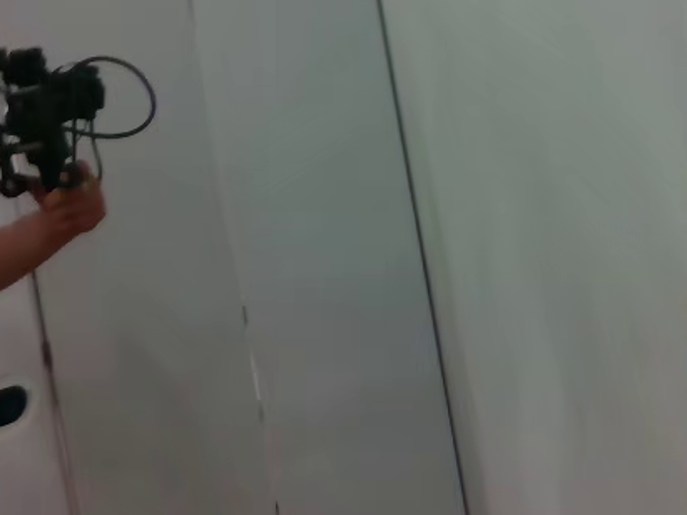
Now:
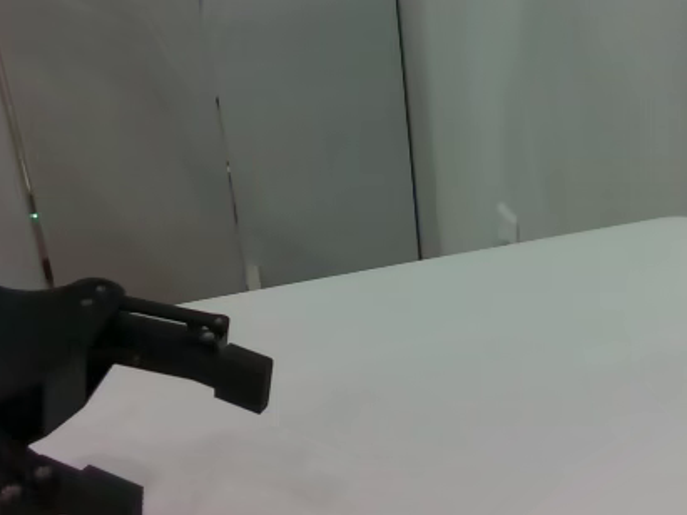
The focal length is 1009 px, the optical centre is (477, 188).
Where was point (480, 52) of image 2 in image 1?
[529, 426]
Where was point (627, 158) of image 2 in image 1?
out of view
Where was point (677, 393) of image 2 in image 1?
out of view
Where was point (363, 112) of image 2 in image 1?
[420, 495]
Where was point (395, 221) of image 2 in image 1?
out of view
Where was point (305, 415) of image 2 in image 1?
out of view
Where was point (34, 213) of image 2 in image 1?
out of view
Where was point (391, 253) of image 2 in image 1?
out of view
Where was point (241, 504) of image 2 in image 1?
out of view
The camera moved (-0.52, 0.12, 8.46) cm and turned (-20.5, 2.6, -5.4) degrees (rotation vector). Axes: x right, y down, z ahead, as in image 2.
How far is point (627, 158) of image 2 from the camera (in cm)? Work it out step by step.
Same point in image 1: out of view, so can't triangulate
Depth ≈ 93.8 cm
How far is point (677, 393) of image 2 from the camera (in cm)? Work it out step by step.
Same point in image 1: out of view, so can't triangulate
Depth ≈ 53.8 cm
